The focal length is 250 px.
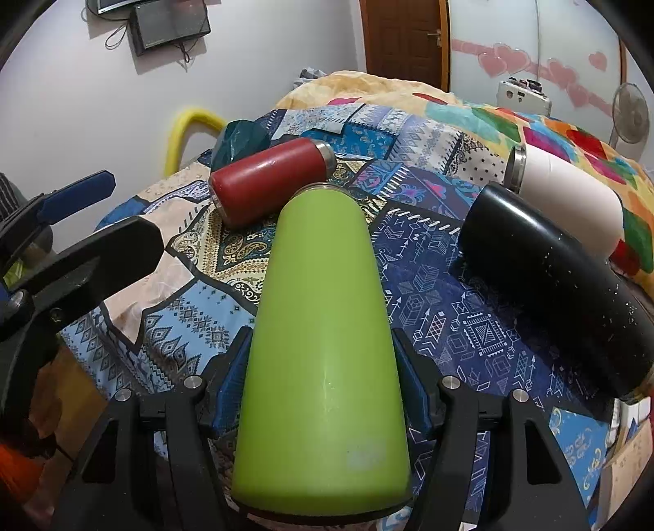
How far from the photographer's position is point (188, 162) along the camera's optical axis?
3.708ft

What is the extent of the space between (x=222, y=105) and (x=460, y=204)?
142.1 centimetres

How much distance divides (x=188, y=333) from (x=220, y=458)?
0.278 feet

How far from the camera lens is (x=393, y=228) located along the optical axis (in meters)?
0.211

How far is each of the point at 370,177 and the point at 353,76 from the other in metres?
0.663

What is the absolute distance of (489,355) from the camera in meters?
0.124

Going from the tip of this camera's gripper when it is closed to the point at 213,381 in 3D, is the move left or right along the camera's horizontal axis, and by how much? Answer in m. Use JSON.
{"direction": "left", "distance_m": 0.038}

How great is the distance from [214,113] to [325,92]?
0.834 m

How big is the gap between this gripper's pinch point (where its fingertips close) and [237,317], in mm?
64

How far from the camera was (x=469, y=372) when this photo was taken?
119mm

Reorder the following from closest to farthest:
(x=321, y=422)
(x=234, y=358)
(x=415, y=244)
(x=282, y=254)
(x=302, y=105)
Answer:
(x=321, y=422)
(x=234, y=358)
(x=282, y=254)
(x=415, y=244)
(x=302, y=105)

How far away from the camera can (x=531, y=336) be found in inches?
4.91

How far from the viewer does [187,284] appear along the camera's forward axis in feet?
0.624

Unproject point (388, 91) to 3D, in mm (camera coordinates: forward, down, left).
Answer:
(622, -561, -215)

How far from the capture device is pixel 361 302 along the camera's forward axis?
9.6cm

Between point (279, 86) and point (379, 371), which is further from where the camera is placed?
point (279, 86)

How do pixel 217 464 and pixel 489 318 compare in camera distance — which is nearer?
pixel 217 464

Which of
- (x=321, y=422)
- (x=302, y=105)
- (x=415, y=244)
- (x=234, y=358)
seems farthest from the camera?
(x=302, y=105)

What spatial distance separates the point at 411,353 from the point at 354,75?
0.902 m

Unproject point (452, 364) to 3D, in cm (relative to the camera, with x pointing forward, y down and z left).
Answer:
(12.4, 5.4, -7.7)

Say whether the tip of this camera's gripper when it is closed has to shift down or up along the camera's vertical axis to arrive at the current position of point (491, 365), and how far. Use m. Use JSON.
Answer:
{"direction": "down", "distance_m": 0.021}

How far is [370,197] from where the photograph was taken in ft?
0.809

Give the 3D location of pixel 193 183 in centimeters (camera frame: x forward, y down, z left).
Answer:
(52.5, -20.9, 30.2)

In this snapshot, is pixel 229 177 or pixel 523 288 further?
pixel 229 177

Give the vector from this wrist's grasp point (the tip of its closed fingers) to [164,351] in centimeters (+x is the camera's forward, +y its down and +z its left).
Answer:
(1.3, 1.8, 10.7)

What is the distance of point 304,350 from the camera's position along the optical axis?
0.079 m

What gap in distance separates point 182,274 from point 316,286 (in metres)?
0.151
